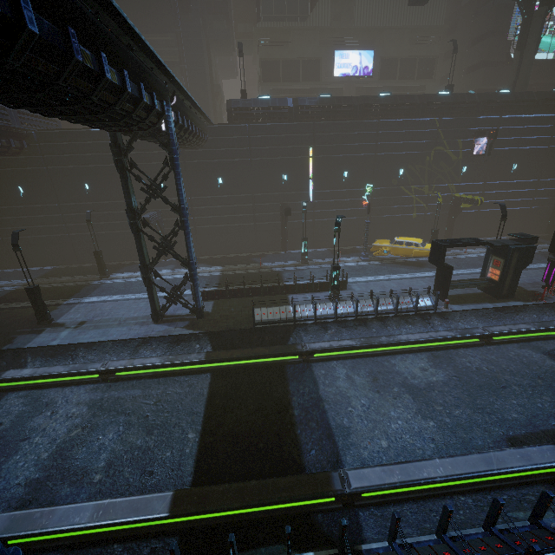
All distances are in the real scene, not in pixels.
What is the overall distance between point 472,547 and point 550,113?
37.9m

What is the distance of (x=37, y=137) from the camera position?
929 inches

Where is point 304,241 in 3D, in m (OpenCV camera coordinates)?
(2.43, -3.20, 24.66)

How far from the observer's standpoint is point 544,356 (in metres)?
14.1

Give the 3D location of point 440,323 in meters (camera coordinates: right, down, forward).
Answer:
(9.62, 2.73, 16.33)

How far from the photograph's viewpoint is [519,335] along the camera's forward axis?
607 inches

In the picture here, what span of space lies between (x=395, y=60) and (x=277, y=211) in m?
28.9

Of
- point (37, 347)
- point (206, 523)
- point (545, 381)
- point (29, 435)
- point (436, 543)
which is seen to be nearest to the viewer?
point (436, 543)

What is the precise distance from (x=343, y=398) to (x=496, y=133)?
27.1 m

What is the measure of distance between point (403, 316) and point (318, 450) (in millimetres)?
9544

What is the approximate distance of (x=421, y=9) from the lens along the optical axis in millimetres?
35156

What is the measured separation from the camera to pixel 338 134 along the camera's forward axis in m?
25.7

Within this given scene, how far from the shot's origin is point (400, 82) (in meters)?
37.8

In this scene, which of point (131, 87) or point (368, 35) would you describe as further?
point (368, 35)

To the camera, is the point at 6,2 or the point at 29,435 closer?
the point at 6,2

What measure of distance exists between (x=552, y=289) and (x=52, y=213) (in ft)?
132

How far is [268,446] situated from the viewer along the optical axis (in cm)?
1018

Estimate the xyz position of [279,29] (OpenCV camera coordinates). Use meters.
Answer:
(0.27, -30.70, 34.41)

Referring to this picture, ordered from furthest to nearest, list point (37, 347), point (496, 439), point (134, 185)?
1. point (134, 185)
2. point (37, 347)
3. point (496, 439)

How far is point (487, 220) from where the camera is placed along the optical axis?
30516 millimetres

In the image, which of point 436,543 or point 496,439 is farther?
point 496,439

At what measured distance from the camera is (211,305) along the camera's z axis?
18391mm

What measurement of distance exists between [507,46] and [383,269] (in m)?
34.9
